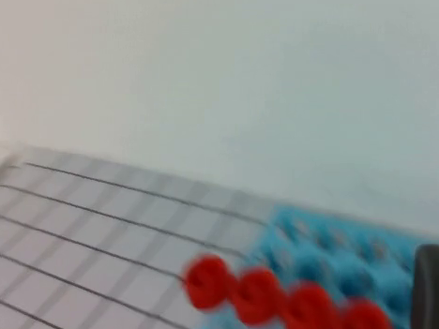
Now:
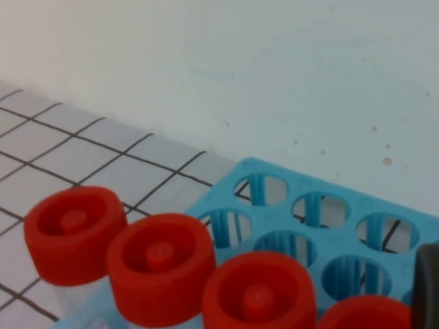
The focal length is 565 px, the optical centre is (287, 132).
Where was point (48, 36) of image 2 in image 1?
[131, 130]
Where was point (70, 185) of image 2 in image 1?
[167, 235]
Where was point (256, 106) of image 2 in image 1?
[284, 170]
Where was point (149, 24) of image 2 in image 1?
[205, 123]
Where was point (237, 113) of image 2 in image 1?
[272, 175]
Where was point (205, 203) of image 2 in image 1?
[265, 250]
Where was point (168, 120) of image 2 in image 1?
[223, 180]
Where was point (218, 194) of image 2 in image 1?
[271, 242]
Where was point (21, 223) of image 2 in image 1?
[140, 266]
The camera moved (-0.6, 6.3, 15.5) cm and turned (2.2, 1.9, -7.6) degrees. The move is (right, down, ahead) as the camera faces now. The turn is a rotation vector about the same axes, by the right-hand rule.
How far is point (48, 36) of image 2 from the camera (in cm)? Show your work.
Match in image 1: (131, 130)
Lens distortion: small
Without the rotation = (131, 130) rotated by (-2.2, -1.9, 7.6) degrees = (111, 130)
Shift in y = 130 - 36 = 94 px
Pixels from centre = 130 - 132 = -2 px
Depth = (focal length · move down - pixels from centre · move ahead) / shift = (565 · 6.3 - (-2) · 15.5) / 94 = (3559.5 - (-31)) / 94 = 3590.5 / 94 = 38.2 cm
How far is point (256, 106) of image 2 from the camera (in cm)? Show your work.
Match in image 1: (284, 170)
Lens distortion: small
Without the rotation = (284, 170) rotated by (-2.2, -1.9, 7.6) degrees = (259, 190)
Shift in y = 190 - 106 = 84 px
Pixels from centre = 190 - 132 = 58 px
Depth = (focal length · move down - pixels from centre · move ahead) / shift = (565 · 6.3 - 58 · 15.5) / 84 = (3559.5 - 899) / 84 = 2660.5 / 84 = 31.7 cm
